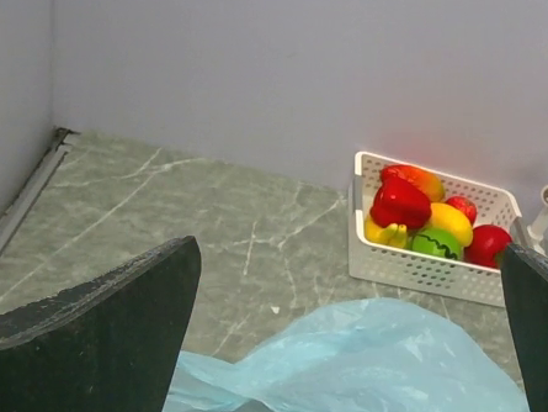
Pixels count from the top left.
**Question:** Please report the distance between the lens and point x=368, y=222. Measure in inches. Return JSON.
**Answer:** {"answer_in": 31.8}

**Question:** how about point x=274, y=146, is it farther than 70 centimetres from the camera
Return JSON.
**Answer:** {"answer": true}

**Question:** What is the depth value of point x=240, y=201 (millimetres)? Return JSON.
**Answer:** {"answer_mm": 833}

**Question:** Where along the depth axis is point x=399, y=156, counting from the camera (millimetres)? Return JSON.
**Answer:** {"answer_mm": 861}

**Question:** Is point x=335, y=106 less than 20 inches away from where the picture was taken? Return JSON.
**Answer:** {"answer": false}

